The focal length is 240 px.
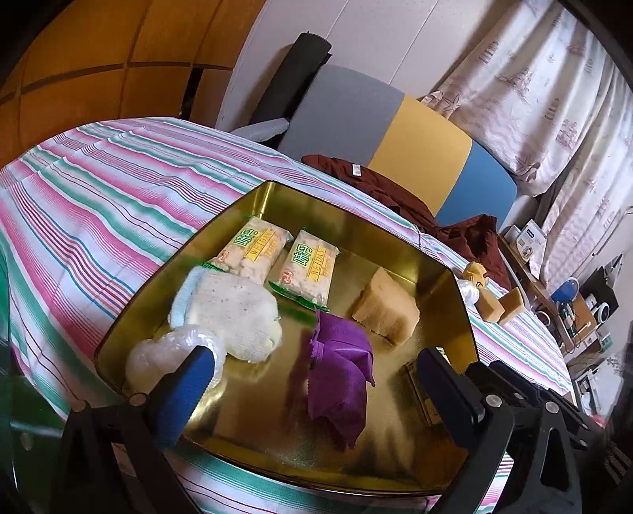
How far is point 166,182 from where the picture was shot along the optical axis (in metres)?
0.274

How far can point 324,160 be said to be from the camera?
2.767 ft

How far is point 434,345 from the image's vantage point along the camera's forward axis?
0.261 m

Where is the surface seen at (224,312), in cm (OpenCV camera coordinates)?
(-5.6, 2.2, 14.2)

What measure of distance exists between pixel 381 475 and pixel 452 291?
0.759 feet

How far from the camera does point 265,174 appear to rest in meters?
0.393

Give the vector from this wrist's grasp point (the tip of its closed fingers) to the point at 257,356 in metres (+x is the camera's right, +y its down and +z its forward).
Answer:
(-0.036, 0.016, 0.017)

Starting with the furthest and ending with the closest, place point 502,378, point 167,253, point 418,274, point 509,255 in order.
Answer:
point 509,255 → point 418,274 → point 167,253 → point 502,378

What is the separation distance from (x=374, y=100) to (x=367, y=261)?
0.863 m

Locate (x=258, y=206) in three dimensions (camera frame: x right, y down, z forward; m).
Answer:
(-0.070, -0.086, 0.288)

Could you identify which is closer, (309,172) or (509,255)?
(309,172)

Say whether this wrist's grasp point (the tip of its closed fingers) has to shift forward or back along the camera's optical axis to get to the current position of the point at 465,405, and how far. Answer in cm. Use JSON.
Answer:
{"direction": "back", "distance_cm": 6.6}

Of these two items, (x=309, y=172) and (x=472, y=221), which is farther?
(x=472, y=221)

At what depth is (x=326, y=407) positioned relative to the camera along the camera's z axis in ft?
0.423

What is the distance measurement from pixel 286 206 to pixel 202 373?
0.241 metres

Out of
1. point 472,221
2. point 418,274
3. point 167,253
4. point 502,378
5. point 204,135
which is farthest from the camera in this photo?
point 472,221

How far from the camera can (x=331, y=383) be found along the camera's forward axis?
13.8 centimetres

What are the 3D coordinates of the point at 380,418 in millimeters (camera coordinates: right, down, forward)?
(56, 120, 175)

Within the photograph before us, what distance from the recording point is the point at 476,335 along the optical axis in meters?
0.316

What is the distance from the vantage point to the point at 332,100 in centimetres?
80.7

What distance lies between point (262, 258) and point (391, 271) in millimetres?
188

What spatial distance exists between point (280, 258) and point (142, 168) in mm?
277

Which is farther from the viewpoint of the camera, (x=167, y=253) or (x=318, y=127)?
(x=318, y=127)

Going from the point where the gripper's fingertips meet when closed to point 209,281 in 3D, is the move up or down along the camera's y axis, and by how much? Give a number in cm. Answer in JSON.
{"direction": "up", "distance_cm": 3.1}

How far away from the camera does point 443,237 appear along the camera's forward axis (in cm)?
84.7

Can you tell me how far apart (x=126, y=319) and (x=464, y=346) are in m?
0.292

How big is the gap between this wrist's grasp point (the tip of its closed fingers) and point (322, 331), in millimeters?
50
